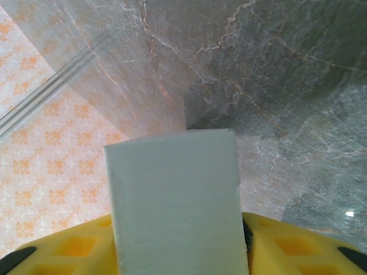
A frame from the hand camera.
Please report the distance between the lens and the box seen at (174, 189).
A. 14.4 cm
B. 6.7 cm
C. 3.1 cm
B.
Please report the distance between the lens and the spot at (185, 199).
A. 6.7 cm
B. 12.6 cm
A.
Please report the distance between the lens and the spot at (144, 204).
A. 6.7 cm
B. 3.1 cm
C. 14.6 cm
A.
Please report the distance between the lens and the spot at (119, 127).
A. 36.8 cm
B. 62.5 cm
B.
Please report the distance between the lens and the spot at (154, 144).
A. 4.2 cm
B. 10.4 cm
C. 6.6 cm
C.
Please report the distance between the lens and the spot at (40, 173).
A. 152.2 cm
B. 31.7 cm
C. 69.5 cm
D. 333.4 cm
C.
